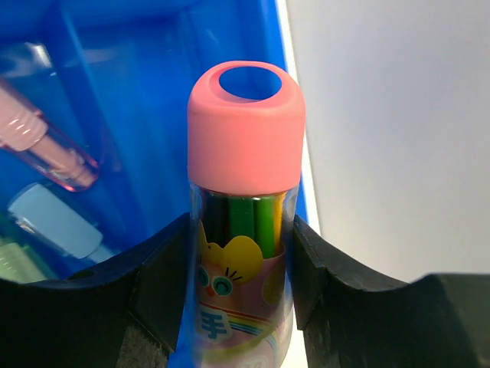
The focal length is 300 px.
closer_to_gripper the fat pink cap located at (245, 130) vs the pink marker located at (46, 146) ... The fat pink cap
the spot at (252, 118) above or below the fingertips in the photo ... Above
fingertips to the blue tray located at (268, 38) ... 0.092 metres
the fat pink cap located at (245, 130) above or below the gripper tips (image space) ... Above
